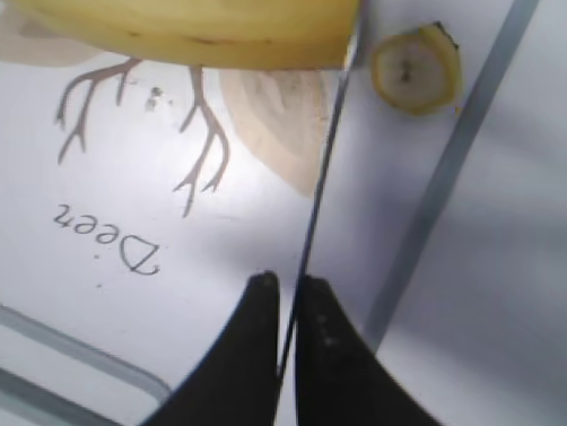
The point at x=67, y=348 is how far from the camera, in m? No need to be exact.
~0.24 m.
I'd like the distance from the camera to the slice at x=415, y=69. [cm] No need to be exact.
~21 cm.
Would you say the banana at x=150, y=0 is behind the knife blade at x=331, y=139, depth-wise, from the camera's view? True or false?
False.
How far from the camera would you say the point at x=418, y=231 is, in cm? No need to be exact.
~22 cm.
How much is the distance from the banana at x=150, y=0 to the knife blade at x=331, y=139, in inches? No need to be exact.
~3 in.
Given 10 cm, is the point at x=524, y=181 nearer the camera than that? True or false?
False.
